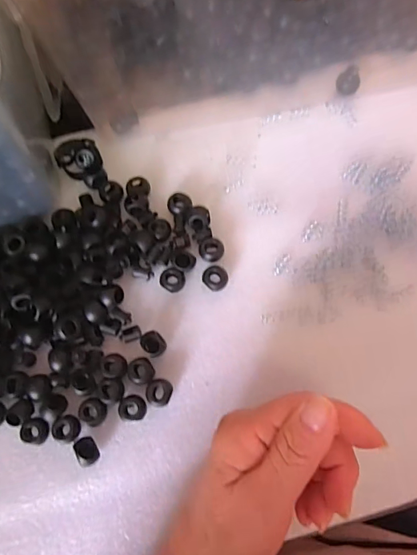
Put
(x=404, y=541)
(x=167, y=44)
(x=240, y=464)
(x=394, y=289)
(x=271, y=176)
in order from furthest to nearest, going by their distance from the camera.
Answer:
1. (x=404, y=541)
2. (x=167, y=44)
3. (x=271, y=176)
4. (x=394, y=289)
5. (x=240, y=464)

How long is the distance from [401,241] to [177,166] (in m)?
0.173

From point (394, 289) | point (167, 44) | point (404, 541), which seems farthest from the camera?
point (404, 541)

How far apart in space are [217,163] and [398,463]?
241mm

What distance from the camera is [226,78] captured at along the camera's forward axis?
35.7 centimetres

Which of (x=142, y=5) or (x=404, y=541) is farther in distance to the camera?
(x=404, y=541)

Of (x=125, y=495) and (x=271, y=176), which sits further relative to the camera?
(x=271, y=176)

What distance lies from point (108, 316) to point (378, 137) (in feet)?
0.782

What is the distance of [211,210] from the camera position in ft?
1.068

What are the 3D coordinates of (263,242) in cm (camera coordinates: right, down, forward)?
(4.0, -2.6, 31.6)

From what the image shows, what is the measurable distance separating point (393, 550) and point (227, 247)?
324mm

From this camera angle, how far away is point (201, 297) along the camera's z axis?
30.7cm

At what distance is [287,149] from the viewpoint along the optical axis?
336 millimetres

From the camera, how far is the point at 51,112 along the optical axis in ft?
1.069

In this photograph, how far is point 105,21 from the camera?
1.241 feet

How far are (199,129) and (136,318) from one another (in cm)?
15.8

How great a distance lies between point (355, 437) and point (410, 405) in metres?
0.081

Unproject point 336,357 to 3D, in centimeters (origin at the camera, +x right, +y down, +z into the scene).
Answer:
(8.5, 5.3, 29.1)

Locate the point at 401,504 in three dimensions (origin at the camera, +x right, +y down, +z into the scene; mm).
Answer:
(117, 138, 267)

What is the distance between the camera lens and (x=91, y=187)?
33.0cm

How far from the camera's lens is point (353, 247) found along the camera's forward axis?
0.309m

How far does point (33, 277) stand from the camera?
30.4cm

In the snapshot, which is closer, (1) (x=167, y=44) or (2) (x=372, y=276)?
(2) (x=372, y=276)
